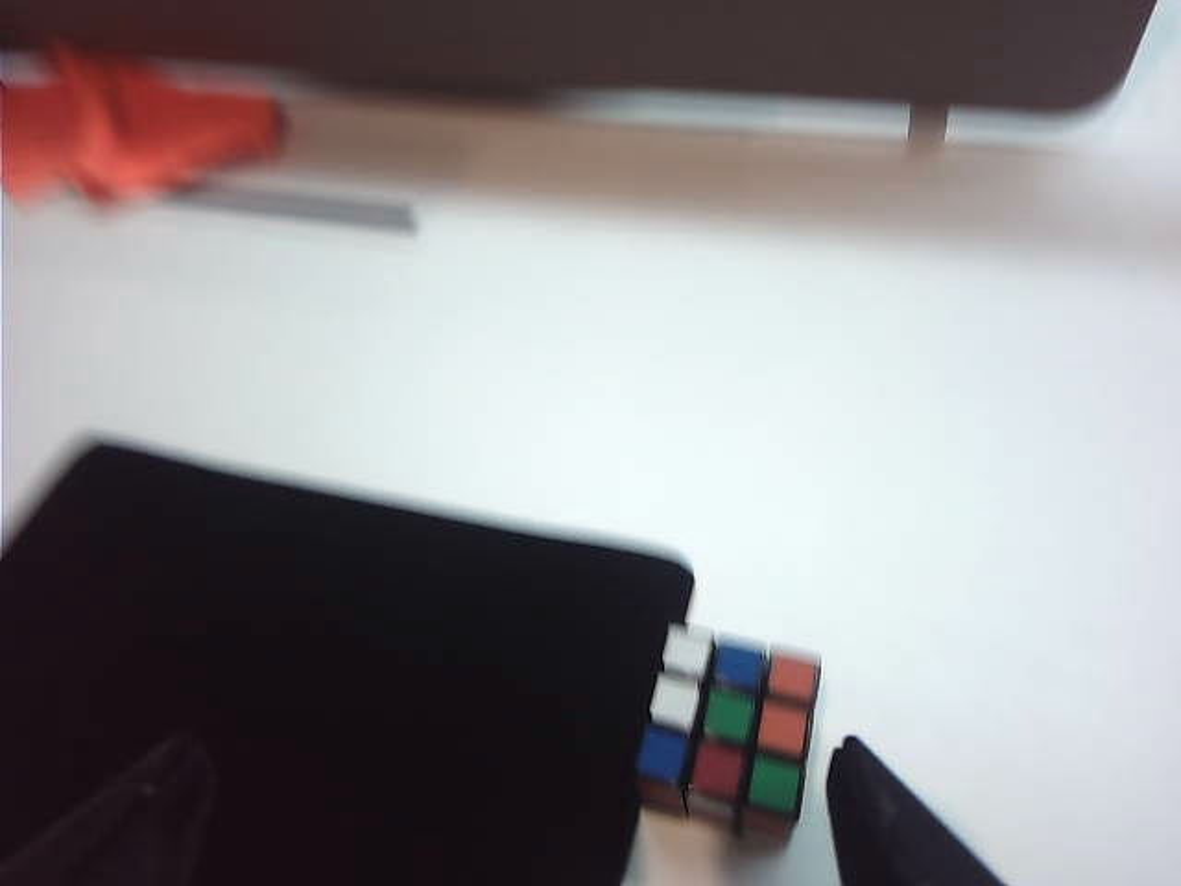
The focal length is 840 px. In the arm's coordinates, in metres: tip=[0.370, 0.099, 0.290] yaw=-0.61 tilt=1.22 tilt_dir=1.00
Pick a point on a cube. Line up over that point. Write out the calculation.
Cube: at (733, 730)
Spot straight below the gripper: below the image
Gap right in the image ≈ 0.031 m
Gap up in the image ≈ 0.072 m
Image right, in the arm's axes = (cos(yaw), sin(yaw)) = (cos(-0.61), sin(-0.61)) = (0.820, -0.573)
Image up, in the arm's axes = (-sin(yaw), cos(yaw)) = (0.573, 0.820)
Move = gap right * image right + gap up * image up = 0.031 * (0.820, -0.573) + 0.072 * (0.573, 0.820) = (0.067, 0.041) m
Target = tip + move = (0.370, 0.099) + (0.067, 0.041) = (0.437, 0.140) m
Distance to move = sqrt(0.067^2 + 0.041^2) = 0.079 m
Lined up to begin with (within 0.02 m)? 0.079 >= 0.02, so no
